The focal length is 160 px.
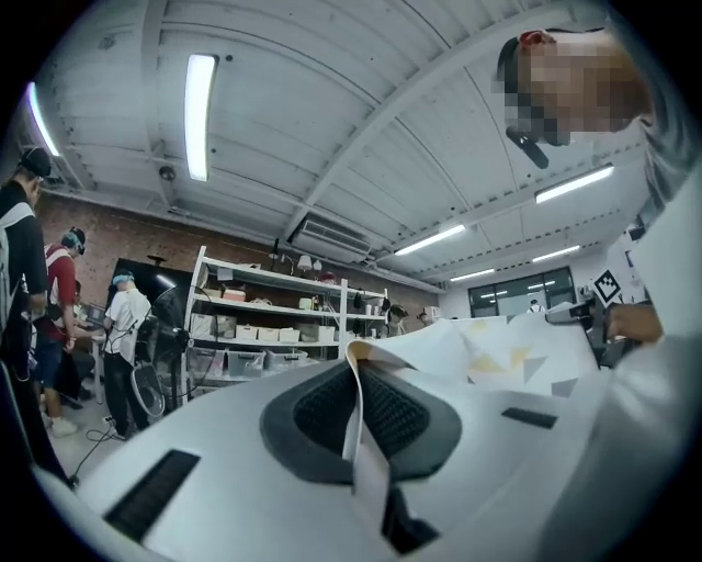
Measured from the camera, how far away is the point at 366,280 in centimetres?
380.2

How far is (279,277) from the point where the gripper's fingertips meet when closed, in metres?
2.13

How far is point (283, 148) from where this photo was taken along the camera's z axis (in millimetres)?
1334

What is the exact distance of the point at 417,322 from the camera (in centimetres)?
469.3

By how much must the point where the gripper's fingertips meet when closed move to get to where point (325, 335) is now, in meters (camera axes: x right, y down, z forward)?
(-0.417, 0.698, 2.113)

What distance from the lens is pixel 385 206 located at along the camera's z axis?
224.2cm

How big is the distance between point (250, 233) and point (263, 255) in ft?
1.36

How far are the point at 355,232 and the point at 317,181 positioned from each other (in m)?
1.21

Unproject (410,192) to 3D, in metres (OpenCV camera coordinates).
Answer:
(0.730, -1.158, 1.948)

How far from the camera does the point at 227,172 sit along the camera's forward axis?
58.50 inches

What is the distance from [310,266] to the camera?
7.648 ft

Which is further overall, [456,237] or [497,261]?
[497,261]

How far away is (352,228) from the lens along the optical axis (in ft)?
8.35

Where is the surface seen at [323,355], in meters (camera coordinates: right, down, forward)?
(-0.547, 1.275, 2.698)

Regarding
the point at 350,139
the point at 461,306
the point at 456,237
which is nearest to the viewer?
the point at 350,139

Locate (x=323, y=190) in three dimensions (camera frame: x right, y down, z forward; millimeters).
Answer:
(-355, -1022, 1705)

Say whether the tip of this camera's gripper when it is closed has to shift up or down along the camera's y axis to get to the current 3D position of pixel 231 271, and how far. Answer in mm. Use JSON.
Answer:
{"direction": "up", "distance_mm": 175}

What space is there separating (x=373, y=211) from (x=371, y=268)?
1471mm

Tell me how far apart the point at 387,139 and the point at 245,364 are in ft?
8.94

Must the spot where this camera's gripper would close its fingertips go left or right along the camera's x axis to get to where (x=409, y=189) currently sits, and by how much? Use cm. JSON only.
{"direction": "right", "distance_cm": 69.1}

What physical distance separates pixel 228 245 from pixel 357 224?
6.837ft

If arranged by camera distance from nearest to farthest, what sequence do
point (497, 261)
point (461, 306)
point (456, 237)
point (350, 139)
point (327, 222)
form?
point (350, 139) < point (327, 222) < point (456, 237) < point (497, 261) < point (461, 306)

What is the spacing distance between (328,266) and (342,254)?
412mm

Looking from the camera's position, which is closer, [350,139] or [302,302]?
[350,139]

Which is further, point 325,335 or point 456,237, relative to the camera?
point 456,237

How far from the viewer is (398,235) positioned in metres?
2.97

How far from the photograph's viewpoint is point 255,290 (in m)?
2.30
